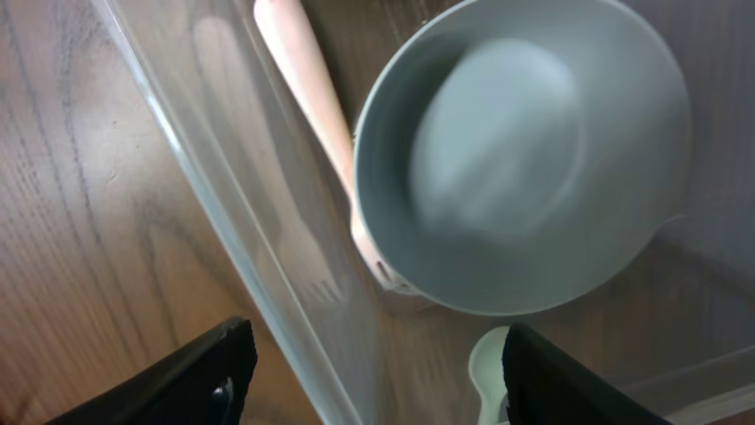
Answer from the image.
Measured horizontally, which side edge of the photo is a shorter distance from the container @ <658, 329>: right or left? Answer: right
Relative to the container @ <658, 329>, is steering to the right a move toward or away from it? Answer: toward
